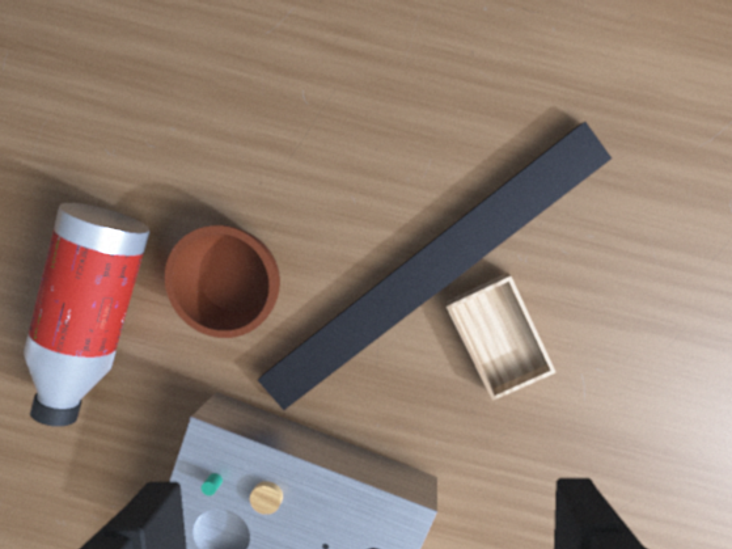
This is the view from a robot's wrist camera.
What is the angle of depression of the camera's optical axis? 79 degrees
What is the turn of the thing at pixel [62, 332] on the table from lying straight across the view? 70 degrees
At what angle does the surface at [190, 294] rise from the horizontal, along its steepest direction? 76 degrees
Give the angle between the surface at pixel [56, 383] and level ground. 31 degrees
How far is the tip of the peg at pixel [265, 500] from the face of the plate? 0.7 centimeters
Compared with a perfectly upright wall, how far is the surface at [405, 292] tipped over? 90 degrees
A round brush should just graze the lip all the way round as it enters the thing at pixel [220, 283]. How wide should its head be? 6.5 centimeters
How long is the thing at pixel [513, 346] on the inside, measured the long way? 6.9 centimeters
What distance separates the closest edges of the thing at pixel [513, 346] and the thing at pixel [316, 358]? 1.0 centimeters
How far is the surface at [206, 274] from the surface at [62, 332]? 9.6 centimeters
